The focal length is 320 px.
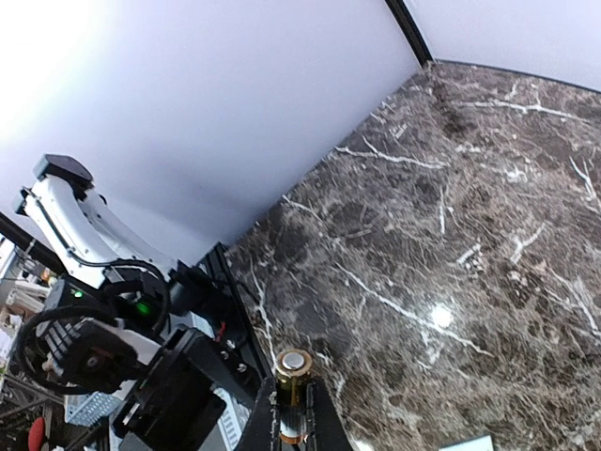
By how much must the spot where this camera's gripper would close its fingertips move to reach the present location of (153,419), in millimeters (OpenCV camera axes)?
(-96, 82, 88)

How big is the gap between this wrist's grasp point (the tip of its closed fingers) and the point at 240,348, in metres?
0.461

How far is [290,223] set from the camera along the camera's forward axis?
0.643m

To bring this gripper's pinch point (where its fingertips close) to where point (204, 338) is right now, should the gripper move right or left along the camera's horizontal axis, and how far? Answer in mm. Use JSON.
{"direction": "left", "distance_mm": 59}

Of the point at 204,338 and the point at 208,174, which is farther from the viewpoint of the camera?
the point at 208,174

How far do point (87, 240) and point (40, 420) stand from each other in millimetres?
2704

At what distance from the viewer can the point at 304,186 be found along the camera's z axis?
69.2 cm

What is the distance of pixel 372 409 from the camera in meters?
0.330

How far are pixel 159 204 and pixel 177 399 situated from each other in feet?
1.787

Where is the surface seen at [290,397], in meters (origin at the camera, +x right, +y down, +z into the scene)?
(0.000, 0.050, 0.085)

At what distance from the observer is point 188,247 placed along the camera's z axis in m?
0.740

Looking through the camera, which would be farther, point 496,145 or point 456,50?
point 456,50

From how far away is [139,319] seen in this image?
288mm

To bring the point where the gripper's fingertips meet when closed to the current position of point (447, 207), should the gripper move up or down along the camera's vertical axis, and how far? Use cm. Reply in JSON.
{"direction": "up", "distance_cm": 8.0}

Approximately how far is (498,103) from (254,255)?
1.846ft

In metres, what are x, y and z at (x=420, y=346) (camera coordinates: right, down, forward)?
(0.152, 0.142, 0.343)

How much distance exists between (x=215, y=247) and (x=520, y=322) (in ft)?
2.140

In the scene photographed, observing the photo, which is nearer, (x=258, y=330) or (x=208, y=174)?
(x=258, y=330)

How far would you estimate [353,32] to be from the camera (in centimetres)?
65.9

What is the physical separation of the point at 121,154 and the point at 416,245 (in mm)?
578

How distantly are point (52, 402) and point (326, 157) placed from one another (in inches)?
128.87

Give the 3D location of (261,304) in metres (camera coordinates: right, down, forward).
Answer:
(-0.053, 0.138, 0.553)

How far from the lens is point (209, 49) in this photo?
1.856 feet

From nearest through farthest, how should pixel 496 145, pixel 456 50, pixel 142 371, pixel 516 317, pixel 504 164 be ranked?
pixel 142 371 < pixel 516 317 < pixel 504 164 < pixel 496 145 < pixel 456 50

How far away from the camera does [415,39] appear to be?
698mm

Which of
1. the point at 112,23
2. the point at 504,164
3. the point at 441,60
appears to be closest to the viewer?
the point at 504,164

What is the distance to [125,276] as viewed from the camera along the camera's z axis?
30.5 cm
